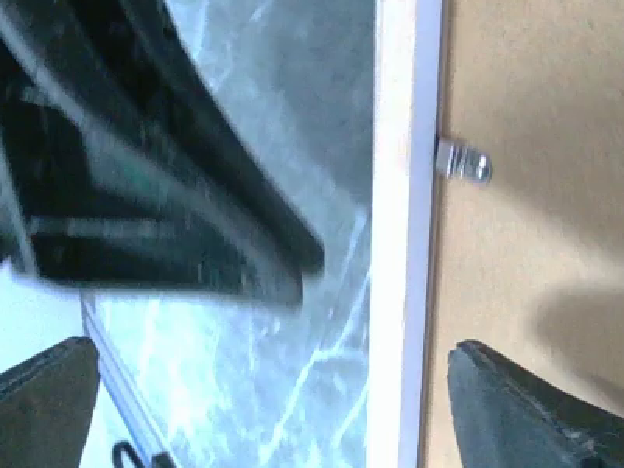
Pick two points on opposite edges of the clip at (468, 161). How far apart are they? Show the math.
True size ≈ 1.3 cm
Edges: (436, 155), (492, 166)
Apparent size = √((492 − 436)² + (166 − 155)²) = 57 px
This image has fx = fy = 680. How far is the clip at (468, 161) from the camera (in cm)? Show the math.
Distance = focal length × true size ÷ apparent size = 680 × 1.3 ÷ 57 = 15.5 cm
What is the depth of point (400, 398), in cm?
18.9
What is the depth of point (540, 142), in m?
0.14
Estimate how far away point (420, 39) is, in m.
0.16
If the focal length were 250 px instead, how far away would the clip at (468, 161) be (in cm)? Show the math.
Distance = focal length × true size ÷ apparent size = 250 × 1.3 ÷ 57 = 5.7 cm
